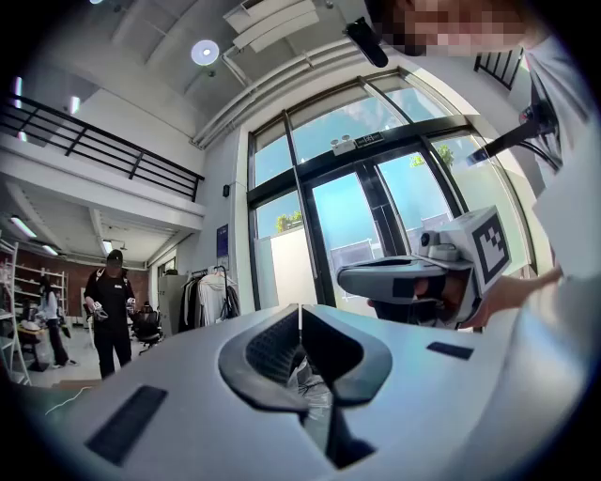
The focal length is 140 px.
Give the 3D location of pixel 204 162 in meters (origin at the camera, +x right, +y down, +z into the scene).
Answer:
(-2.761, -2.169, 3.316)

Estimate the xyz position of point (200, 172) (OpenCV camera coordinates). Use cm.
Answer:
(-268.2, -177.6, 313.0)

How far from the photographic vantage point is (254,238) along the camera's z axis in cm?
221.9

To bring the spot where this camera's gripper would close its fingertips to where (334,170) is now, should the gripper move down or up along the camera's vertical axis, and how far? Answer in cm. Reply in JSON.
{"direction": "up", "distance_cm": 100.5}

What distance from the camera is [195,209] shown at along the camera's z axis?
2.484 metres

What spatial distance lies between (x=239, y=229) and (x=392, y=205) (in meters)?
2.131

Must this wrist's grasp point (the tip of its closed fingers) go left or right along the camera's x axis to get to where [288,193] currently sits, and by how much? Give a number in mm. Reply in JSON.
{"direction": "left", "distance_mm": 192}

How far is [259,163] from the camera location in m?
2.731

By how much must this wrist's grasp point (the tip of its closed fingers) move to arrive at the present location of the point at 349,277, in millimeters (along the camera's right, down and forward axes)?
(39, -16, 18)

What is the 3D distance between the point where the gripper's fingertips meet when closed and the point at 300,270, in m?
1.703

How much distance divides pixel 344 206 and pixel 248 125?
360.9 centimetres

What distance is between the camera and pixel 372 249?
1421mm

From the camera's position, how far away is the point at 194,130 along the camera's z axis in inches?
114.19

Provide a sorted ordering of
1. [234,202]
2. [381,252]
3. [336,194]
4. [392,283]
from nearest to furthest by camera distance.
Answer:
[392,283] < [381,252] < [336,194] < [234,202]

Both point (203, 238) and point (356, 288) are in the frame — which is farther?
point (203, 238)

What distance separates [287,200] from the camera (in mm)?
2123

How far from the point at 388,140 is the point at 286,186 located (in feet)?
5.348

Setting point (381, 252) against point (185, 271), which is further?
point (185, 271)

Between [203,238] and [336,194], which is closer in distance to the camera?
[336,194]

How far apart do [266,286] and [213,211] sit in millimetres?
1770

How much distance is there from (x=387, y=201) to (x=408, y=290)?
5.499 feet

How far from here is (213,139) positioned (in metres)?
3.300

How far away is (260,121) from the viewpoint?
3.092 metres

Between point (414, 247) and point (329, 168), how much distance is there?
149.0 cm

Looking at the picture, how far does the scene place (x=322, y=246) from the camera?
66.24 inches

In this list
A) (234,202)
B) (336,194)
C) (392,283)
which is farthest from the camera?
(234,202)

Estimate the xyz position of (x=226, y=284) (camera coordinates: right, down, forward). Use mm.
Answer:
(-897, 558, 1565)
